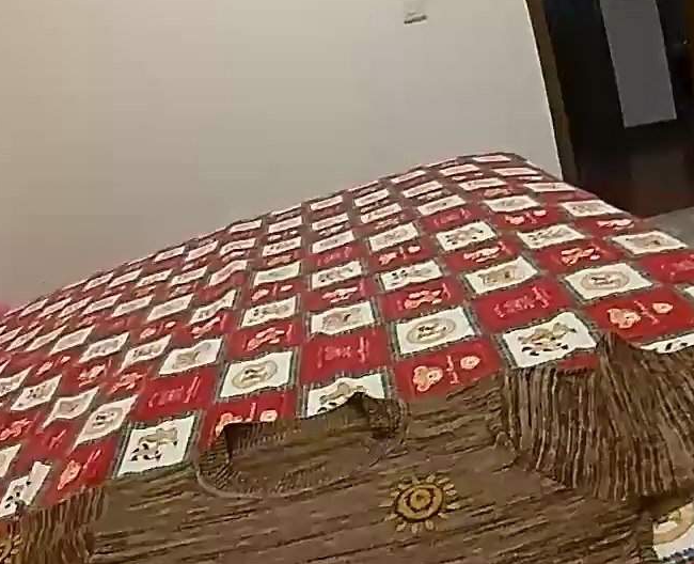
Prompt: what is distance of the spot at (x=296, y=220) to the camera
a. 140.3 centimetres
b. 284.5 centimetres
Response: a.

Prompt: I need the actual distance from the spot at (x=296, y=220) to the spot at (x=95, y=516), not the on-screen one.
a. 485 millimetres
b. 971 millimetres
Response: b.

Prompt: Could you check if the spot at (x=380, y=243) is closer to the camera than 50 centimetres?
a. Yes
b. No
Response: b.

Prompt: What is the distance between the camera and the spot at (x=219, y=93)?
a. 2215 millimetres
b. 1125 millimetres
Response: a.

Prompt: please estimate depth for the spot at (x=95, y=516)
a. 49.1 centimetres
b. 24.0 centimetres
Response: a.

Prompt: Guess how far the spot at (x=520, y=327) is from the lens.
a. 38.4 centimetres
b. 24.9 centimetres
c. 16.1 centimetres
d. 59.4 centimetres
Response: d.

